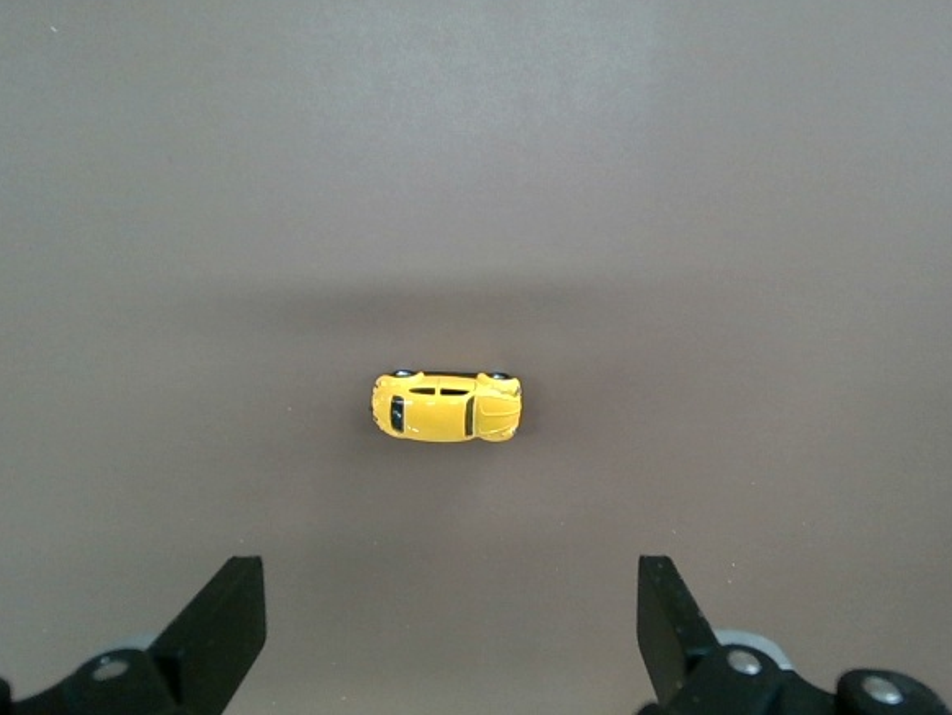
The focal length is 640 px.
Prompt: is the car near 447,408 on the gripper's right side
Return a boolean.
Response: false

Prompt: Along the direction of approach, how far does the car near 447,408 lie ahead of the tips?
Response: 9.9 inches

